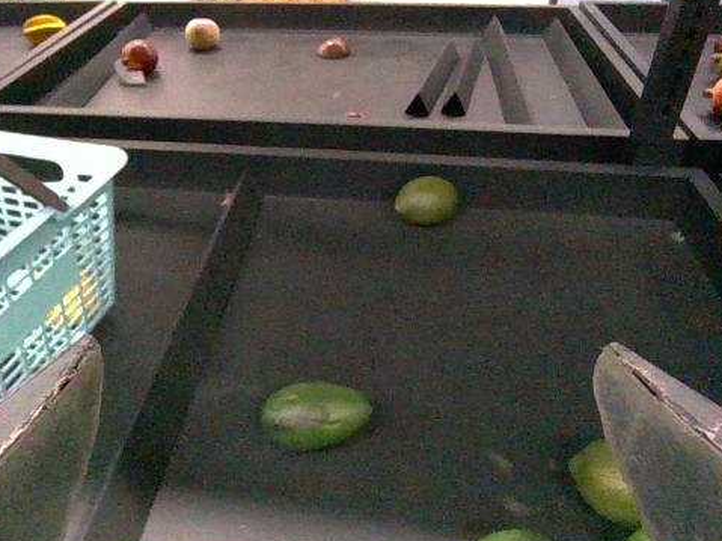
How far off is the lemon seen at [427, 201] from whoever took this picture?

Its depth is about 827 mm.

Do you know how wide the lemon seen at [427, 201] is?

88 mm or so.

